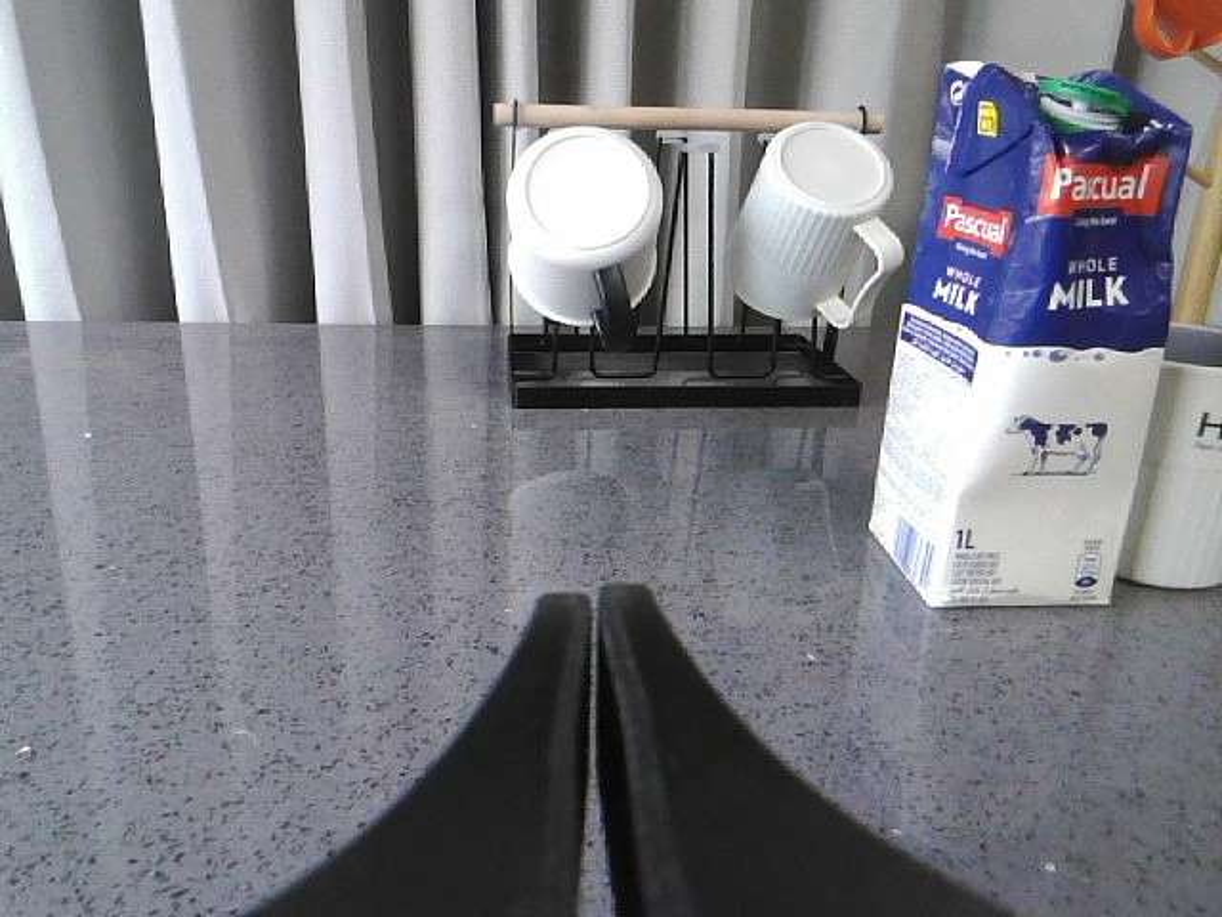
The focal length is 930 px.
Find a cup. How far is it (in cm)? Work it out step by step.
Location: (821, 190)
Edge pixels: (787, 320), (861, 136)
Span in pixels = √((861 − 787)² + (320 − 136)²) = 198 px
Actual span ≈ 11.7 cm
Distance = focal length × actual span ÷ span in pixels = 930 × 11.7 ÷ 198 = 55.0 cm
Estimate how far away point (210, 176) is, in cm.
70.4
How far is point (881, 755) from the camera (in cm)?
28.8
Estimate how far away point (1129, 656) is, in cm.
34.0
